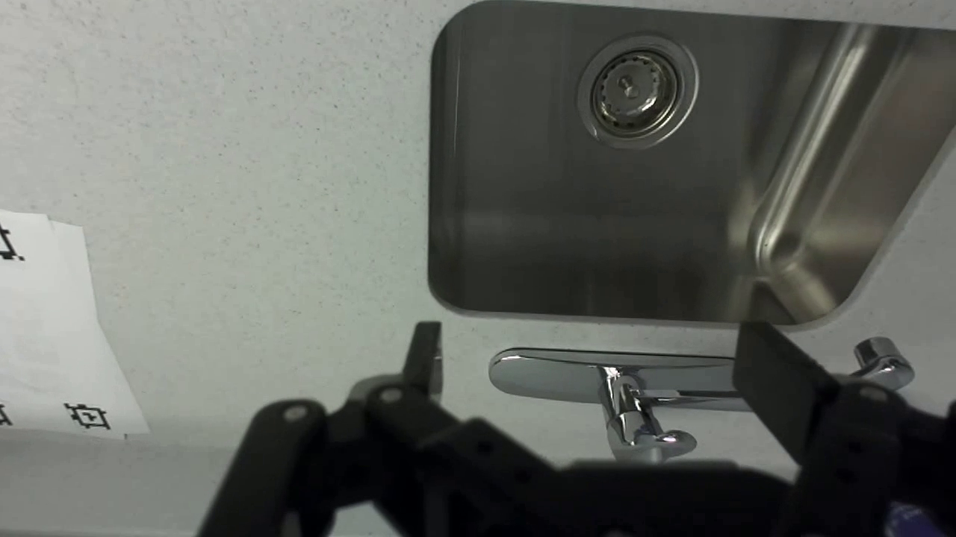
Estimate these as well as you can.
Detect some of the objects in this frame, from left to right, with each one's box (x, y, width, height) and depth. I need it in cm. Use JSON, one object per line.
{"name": "white paper sheet", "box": [0, 210, 149, 228], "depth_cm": 54.5}
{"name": "stainless steel sink", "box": [429, 1, 527, 323], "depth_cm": 58.0}
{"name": "chrome faucet", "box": [489, 337, 426, 125], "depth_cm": 52.0}
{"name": "metal sink strainer", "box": [577, 36, 121, 112], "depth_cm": 55.1}

